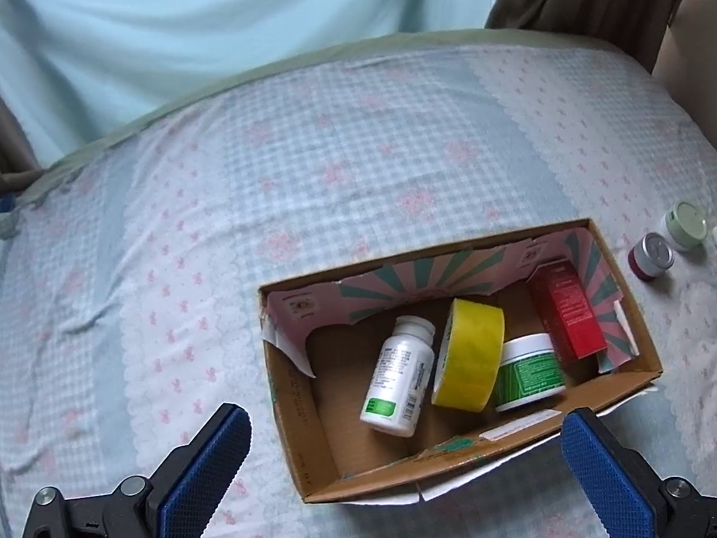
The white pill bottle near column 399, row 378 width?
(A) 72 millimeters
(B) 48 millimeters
B
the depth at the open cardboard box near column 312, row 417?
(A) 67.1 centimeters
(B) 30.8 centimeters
B
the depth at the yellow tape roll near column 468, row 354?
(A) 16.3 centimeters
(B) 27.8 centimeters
B
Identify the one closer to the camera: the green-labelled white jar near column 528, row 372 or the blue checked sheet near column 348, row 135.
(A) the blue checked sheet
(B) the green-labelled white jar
B
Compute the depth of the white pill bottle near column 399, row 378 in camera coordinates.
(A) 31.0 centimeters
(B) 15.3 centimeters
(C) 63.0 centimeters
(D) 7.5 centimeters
A
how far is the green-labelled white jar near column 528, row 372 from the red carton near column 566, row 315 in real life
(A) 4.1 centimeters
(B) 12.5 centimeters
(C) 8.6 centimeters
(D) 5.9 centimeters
C
